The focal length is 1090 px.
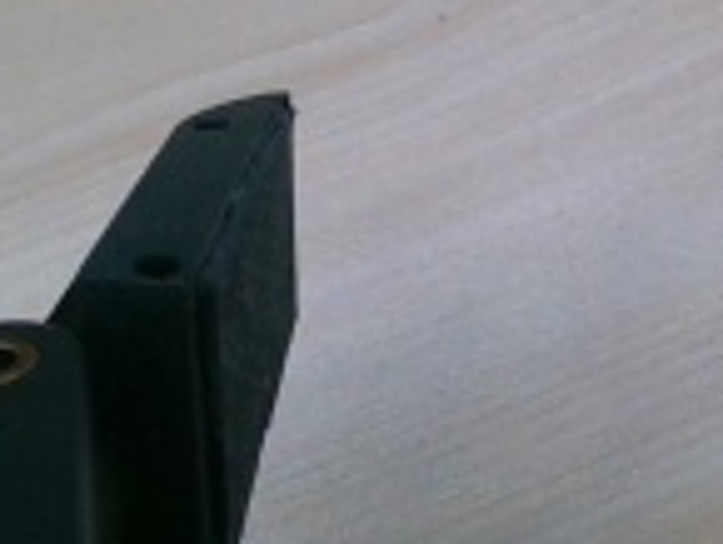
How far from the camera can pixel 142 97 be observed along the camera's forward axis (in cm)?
18.2

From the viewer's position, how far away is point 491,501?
0.15m

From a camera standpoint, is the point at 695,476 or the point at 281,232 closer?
the point at 281,232

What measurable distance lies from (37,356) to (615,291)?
10.3 centimetres

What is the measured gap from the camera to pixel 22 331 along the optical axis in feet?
0.26

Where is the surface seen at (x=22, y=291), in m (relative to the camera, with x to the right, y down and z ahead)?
(-0.050, 0.003, 0.167)

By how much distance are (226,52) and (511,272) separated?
0.207 feet

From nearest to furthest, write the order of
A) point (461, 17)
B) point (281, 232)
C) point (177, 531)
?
point (177, 531) < point (281, 232) < point (461, 17)

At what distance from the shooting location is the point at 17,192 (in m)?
0.17

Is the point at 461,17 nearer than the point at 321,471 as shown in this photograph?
No

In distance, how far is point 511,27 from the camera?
18.4 cm

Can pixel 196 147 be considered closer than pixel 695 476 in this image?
Yes

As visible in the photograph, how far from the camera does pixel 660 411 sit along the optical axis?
0.15 metres

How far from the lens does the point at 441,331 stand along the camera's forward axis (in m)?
0.16

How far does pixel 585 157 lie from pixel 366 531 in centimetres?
6.8

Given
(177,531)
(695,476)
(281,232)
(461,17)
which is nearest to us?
(177,531)

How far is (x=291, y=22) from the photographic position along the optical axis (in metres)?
0.19

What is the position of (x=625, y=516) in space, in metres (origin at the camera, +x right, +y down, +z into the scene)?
(0.036, 0.033, 0.145)

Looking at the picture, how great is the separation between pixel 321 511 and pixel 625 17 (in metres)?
0.10

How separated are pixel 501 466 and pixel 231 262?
0.07m

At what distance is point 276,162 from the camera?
10.3 centimetres

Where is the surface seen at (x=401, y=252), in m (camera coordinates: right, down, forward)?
(0.006, -0.003, 0.166)
